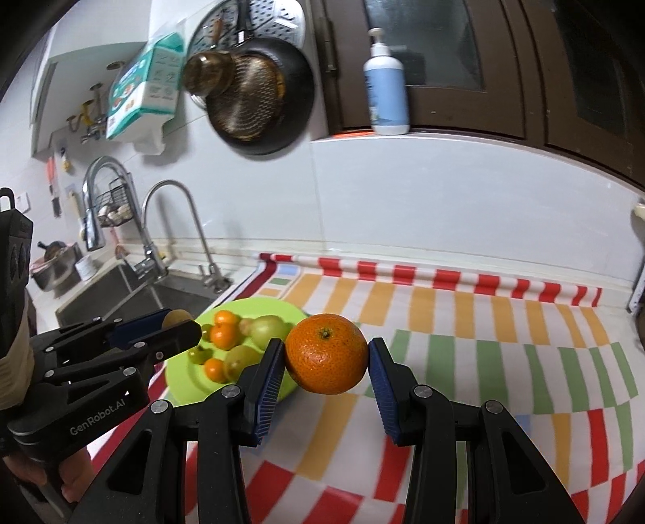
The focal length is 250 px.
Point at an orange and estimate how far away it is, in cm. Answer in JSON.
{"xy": [326, 358], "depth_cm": 10.3}
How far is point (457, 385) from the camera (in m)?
0.24
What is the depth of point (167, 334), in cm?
12.8
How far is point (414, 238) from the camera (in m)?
0.40
